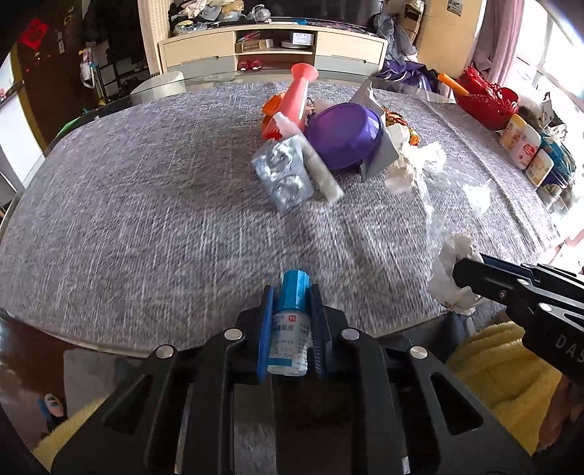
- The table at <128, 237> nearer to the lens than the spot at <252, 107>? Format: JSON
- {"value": true}
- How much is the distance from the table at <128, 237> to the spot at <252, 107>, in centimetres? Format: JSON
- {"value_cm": 22.5}
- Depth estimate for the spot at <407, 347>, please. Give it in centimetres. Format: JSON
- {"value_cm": 6.8}
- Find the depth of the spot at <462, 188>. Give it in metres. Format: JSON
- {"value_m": 0.204}
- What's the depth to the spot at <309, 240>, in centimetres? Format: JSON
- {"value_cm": 15.1}
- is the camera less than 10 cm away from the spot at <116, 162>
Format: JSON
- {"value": false}
